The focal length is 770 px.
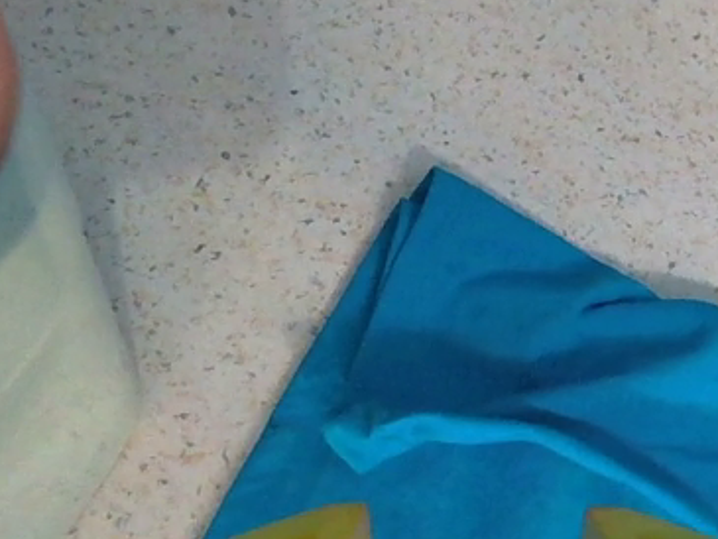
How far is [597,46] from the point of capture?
353 mm

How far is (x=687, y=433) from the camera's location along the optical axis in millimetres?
287

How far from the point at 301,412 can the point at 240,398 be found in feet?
0.07

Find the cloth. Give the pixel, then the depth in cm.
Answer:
(622, 388), 28.4 cm

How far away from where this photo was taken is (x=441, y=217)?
29.9 cm

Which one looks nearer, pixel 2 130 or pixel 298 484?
pixel 2 130

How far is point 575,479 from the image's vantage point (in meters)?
0.28

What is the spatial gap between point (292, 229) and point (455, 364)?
81 mm

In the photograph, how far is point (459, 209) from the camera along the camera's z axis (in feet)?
0.99

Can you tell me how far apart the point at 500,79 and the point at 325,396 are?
0.16 m

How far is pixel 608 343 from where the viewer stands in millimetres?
292

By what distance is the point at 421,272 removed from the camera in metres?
0.29

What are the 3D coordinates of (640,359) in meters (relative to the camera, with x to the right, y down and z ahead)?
(0.110, 0.035, 0.289)

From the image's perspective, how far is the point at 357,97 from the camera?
0.32 metres

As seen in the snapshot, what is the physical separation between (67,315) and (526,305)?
0.633 ft

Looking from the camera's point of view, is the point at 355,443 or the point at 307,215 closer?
the point at 355,443

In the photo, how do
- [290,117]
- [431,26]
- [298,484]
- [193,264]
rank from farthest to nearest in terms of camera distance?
[431,26] → [290,117] → [193,264] → [298,484]

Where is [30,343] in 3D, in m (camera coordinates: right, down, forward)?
(-0.052, 0.012, 0.129)
